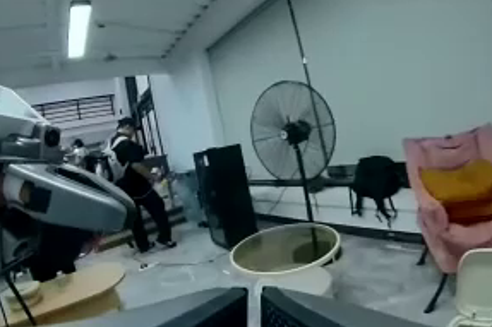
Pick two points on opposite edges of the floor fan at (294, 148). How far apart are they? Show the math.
Physical size ≈ 63.5 cm
Endpoints: (251, 136), (330, 159)
Apparent size = √((330 − 251)² + (159 − 136)²) = 82 px
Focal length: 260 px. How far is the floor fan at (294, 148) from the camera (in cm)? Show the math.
Depth = focal length × physical size ÷ apparent size = 260 × 63.5 ÷ 82 = 201.3 cm
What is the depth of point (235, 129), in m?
3.584
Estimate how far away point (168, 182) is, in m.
4.248
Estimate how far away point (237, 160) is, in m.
2.670
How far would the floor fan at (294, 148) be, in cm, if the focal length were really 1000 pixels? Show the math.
Depth = focal length × physical size ÷ apparent size = 1000 × 63.5 ÷ 82 = 774.4 cm
